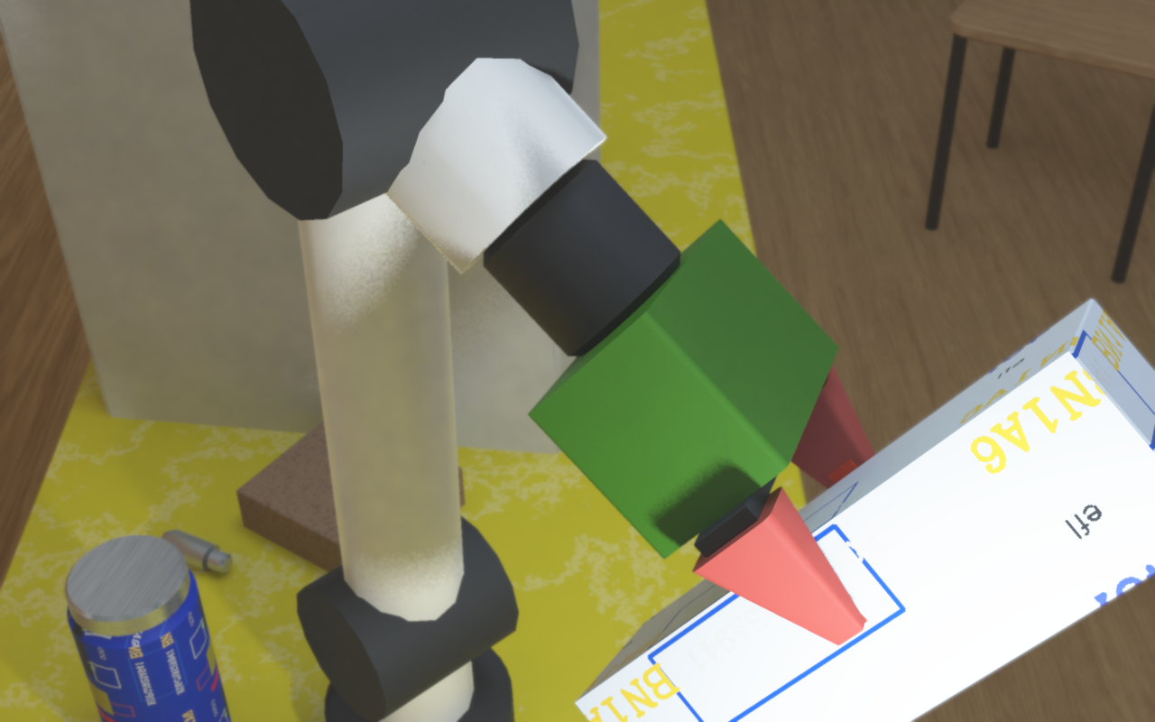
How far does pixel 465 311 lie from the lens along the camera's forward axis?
40.30 inches

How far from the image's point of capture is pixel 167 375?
1.101 m

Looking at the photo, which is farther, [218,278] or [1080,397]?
[218,278]

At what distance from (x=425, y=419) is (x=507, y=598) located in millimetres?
161

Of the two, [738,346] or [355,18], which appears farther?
[738,346]

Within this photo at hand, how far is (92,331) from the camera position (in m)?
1.085

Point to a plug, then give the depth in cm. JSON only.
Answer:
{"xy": [199, 551], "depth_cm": 99.5}

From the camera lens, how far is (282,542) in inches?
40.06

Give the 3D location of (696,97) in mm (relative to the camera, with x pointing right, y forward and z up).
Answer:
(122, 1524, 271)

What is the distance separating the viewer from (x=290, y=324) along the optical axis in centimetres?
105.4

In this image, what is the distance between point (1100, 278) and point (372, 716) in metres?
2.390

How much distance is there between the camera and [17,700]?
92.1 centimetres

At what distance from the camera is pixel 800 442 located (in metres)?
0.527

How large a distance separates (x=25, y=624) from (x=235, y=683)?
0.513 ft

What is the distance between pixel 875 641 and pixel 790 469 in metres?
0.614

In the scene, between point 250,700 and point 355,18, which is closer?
point 355,18

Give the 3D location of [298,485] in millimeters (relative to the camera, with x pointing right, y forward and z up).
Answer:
(-192, 1019, -85)

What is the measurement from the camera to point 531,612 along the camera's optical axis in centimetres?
97.1
